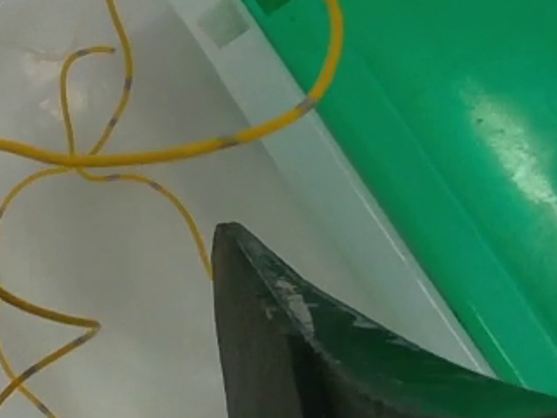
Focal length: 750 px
What distance is the point at (x=389, y=410) from the camera at?
Answer: Roughly 6.4 centimetres.
From the camera's point of view, is the point at (x=126, y=331) or the point at (x=451, y=222) farther away?
Answer: Probably the point at (x=126, y=331).
Is the point at (x=369, y=291) more distant from the camera than 20 centimetres?
Answer: nope
Checking: how far is the point at (x=451, y=222) from the point at (x=270, y=370)?
Answer: approx 5.0 centimetres
Need depth of the point at (x=338, y=277) from the camera.
Answer: About 21.0 centimetres.
